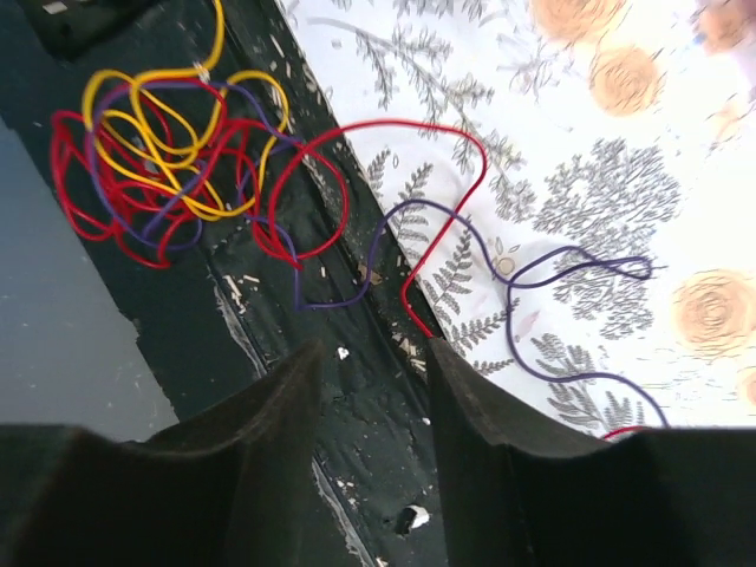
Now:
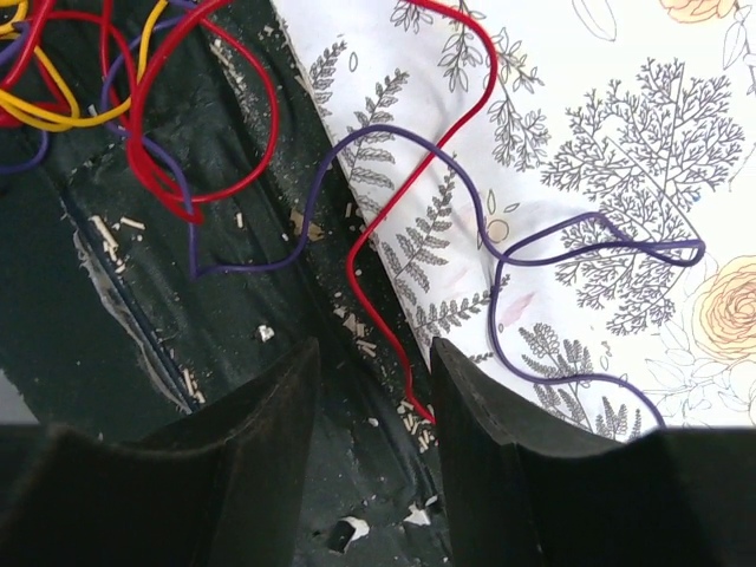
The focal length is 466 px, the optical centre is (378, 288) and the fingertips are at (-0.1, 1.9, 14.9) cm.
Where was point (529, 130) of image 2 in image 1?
[520, 194]
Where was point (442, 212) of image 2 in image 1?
[464, 255]
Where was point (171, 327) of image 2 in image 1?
[276, 352]
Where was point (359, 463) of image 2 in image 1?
[417, 457]
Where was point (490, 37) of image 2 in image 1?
[484, 137]
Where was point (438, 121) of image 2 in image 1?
[456, 193]
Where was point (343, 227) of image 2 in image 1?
[395, 273]
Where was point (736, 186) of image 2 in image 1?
[681, 219]
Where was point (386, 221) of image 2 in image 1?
[425, 265]
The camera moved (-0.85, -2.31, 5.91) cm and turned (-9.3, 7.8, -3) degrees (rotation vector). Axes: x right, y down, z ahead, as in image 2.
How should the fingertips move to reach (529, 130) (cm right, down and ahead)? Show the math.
Match in image 1: (520, 194)
Lens distortion: small
With the camera's turn undone = (520, 194) rotated by (9.3, -7.8, 3) degrees = (464, 123)
Parallax in x = 464 − 529 = -65 px
Pixels from centre = 464 − 378 = 86 px
Depth = (focal length × move right − pixels from centre × move ahead) / parallax = (466 × (-0.85) − 86 × 5.91) / (-65) = (-396.1 − 508.26) / (-65) = -904.36 / (-65) = 13.9 cm
Right of the camera = (x − centre x) × depth / focal length = (529 − 378) × 13.9 / 466 = 4.5 cm
Down from the camera = (y − centre y) × depth / focal length = (130 − 288) × 13.9 / 466 = -4.7 cm
From the fingertips = (right, down, depth) − fingertips = (4.5, -4.7, 13.9) − (-0.1, 1.9, 14.9) = (4.6, -6.6, -1.0) cm
If I closed now, would that point be between the fingertips? no
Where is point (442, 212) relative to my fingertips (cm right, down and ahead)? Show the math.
Match in image 1: (464, 255)
Lens distortion: small
With the camera's turn undone = (464, 255) rotated by (9.3, -7.8, 3) degrees = (404, 181)
Parallax in x = 404 − 442 = -38 px
Pixels from centre = 404 − 378 = 26 px
Depth = (focal length × move right − pixels from centre × move ahead) / parallax = (466 × (-0.85) − 26 × 5.91) / (-38) = (-396.1 − 153.66) / (-38) = -549.76 / (-38) = 14.5 cm
Right of the camera = (x − centre x) × depth / focal length = (442 − 378) × 14.5 / 466 = 2.0 cm
Down from the camera = (y − centre y) × depth / focal length = (212 − 288) × 14.5 / 466 = -2.4 cm
From the fingertips = (right, down, depth) − fingertips = (2.0, -2.4, 14.5) − (-0.1, 1.9, 14.9) = (2.1, -4.3, -0.4) cm
If I closed now, would that point be between the fingertips? no
